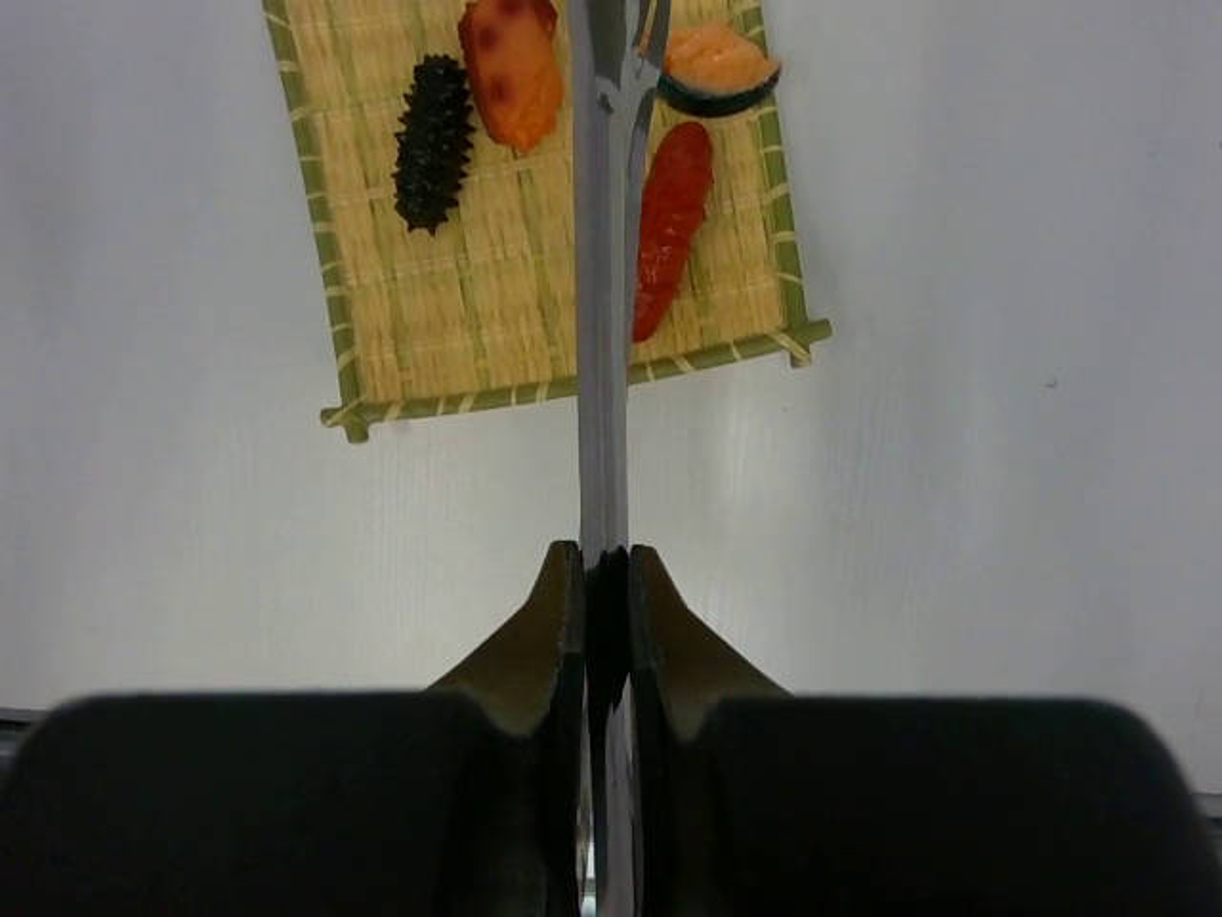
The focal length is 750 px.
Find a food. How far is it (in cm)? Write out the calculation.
Location: (503, 33)
Opposite edges: (470, 78), (557, 71)
Apparent size = sqrt((557 - 470)^2 + (78 - 71)^2) = 87 px
Real size: about 3.7 cm
Depth = focal length * real size / apparent size = 750 * 3.7 / 87 = 31.9 cm
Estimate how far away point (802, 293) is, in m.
0.313
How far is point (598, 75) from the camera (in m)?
0.147
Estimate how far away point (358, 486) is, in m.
0.358
